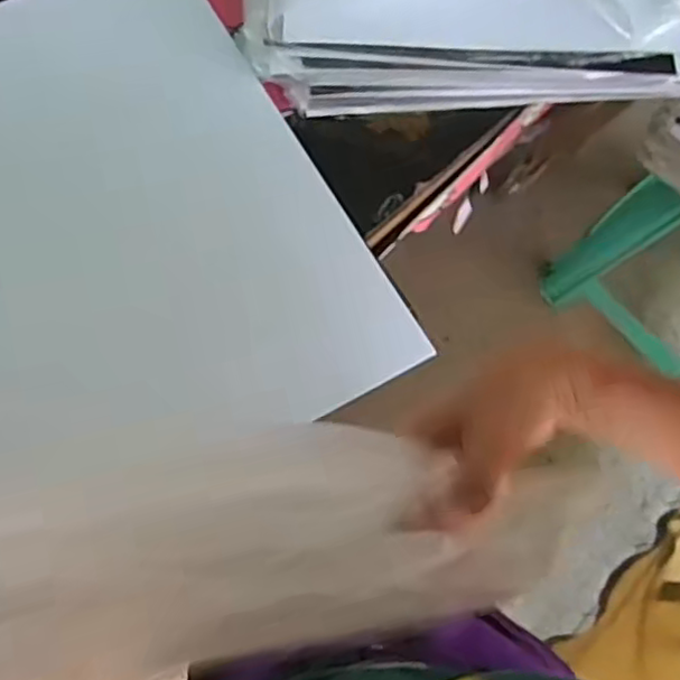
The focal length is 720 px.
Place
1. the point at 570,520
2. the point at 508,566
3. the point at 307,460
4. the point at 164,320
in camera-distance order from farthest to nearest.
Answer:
the point at 570,520 → the point at 164,320 → the point at 307,460 → the point at 508,566

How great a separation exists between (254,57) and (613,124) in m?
1.217

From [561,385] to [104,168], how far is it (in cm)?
43.7

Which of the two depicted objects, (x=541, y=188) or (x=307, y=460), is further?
(x=541, y=188)

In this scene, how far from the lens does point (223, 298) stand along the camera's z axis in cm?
66.4

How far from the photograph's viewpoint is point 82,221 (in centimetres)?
61.7

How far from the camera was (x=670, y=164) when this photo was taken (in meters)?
1.040

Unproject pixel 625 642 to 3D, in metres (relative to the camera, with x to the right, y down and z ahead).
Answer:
(0.397, 0.417, 1.090)

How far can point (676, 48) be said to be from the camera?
67.7 centimetres

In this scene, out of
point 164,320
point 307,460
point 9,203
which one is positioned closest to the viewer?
point 307,460

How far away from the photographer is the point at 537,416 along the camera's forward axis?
0.405 metres

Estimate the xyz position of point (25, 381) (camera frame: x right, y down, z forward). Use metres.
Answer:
(-0.260, 0.033, 0.584)

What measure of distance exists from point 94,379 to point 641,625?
893mm

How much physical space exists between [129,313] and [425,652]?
359 millimetres

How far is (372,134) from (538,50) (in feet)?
0.564

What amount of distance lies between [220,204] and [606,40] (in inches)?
15.56

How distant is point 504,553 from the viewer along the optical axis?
35.1cm

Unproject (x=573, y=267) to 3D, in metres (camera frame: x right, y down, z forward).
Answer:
(0.487, -0.159, 1.538)

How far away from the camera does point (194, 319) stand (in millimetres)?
654

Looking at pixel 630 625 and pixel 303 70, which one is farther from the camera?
pixel 630 625

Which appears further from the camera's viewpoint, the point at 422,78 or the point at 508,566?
the point at 422,78

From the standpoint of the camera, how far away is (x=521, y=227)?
1657mm

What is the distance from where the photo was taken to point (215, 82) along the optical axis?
656 millimetres
